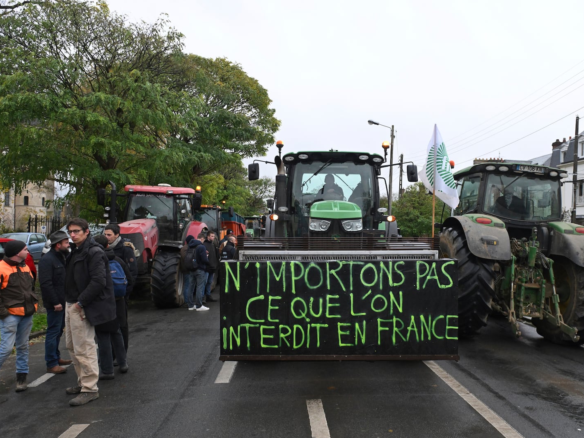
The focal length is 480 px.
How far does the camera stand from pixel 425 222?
75.5 feet

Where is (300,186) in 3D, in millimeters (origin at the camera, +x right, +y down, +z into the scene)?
(143, -570, 8382)

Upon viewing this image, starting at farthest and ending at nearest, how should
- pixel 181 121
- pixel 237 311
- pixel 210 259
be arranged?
pixel 181 121 → pixel 210 259 → pixel 237 311

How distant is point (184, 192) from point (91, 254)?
7.69m

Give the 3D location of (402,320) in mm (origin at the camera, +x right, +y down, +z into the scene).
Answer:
(1168, 1072, 5089)

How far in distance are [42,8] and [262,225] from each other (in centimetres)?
859

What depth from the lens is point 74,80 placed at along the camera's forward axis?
13.0 m

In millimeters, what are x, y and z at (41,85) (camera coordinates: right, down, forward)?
(-6422, -3433, 12518)

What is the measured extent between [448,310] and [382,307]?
27.9 inches

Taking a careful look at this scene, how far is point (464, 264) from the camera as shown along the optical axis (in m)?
6.89

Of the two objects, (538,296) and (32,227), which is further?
(32,227)

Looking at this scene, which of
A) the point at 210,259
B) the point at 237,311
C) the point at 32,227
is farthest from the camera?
the point at 32,227

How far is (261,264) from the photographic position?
5.10 metres

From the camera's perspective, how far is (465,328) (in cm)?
701

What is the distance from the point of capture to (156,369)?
247 inches

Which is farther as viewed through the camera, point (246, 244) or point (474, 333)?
point (474, 333)

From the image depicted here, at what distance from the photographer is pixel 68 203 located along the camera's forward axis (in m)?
16.8

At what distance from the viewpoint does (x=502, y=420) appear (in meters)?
4.46

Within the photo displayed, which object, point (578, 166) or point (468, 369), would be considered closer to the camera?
point (468, 369)

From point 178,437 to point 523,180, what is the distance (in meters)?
6.97

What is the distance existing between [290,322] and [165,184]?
35.9 ft

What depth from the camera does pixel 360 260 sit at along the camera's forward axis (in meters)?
5.22

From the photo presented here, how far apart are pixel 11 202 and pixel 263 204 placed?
26.0 metres
